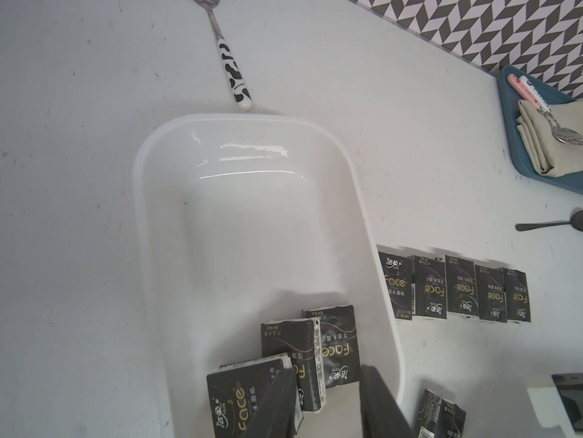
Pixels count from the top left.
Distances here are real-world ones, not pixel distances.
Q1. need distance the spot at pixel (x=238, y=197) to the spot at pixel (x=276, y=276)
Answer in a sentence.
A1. From the spot at pixel (x=238, y=197) to the spot at pixel (x=276, y=276) it is 83 mm.

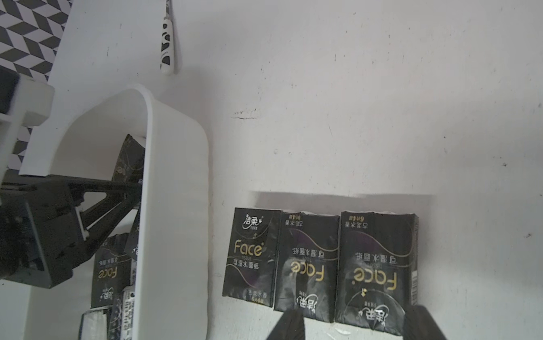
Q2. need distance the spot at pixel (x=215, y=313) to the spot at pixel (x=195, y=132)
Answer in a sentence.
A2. From the spot at pixel (x=215, y=313) to the spot at pixel (x=195, y=132) it is 144 mm.

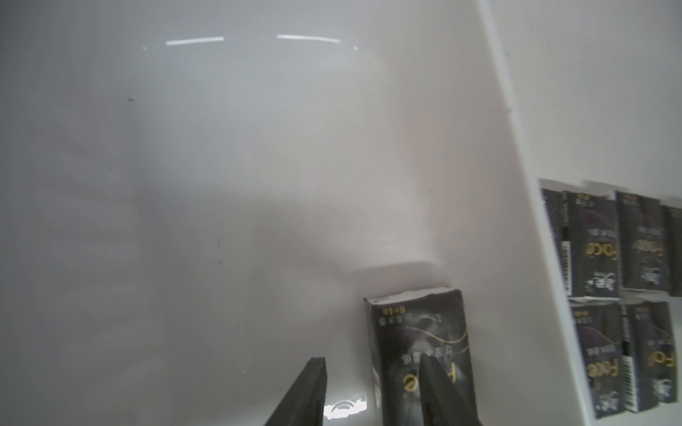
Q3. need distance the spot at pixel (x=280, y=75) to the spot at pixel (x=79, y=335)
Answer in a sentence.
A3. From the spot at pixel (x=280, y=75) to the spot at pixel (x=79, y=335) it is 142 mm.

